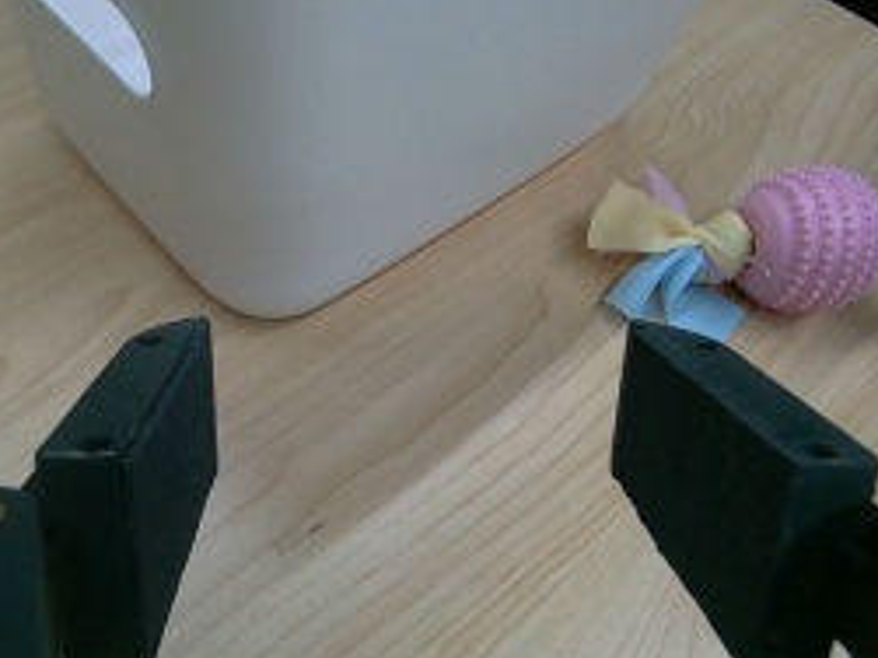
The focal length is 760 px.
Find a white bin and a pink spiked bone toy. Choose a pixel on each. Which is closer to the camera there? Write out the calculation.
White bin: at (320, 75), depth: about 18.3 cm
Pink spiked bone toy: at (813, 236), depth: about 27.3 cm
Compare the depths: 18.3 < 27.3
Closer: white bin
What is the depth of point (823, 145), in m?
0.38
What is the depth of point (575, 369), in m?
0.29
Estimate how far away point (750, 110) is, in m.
0.39
